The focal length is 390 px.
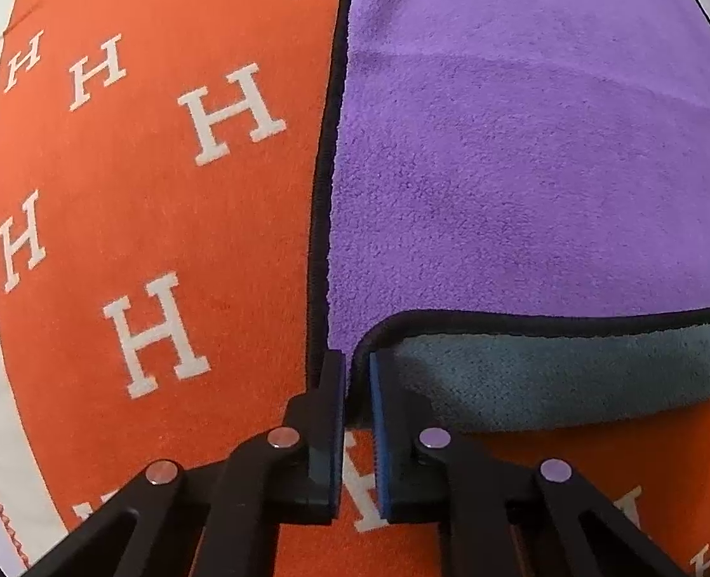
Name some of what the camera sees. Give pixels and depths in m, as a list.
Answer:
- towel [543,138]: 0.150 m

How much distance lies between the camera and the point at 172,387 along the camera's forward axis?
0.154 m

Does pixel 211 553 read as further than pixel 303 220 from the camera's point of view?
No

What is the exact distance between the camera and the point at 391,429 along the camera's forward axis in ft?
0.283

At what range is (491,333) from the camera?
13.0 cm

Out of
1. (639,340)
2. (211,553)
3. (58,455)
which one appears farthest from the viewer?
(58,455)

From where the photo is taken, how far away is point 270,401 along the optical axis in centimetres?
15.0

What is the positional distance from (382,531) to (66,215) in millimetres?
221

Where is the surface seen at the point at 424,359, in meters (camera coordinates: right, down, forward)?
(0.023, 0.024, 0.130)

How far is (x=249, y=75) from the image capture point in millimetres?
168

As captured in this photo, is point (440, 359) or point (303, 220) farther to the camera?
point (303, 220)

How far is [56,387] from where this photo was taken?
0.158m

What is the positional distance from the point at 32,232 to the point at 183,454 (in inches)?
6.07

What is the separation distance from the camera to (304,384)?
5.94 inches

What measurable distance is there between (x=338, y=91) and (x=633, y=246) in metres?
0.149

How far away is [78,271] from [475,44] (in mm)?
229

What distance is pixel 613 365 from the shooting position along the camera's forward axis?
0.422ft

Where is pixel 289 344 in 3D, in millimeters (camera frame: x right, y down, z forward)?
(-26, 22, 152)
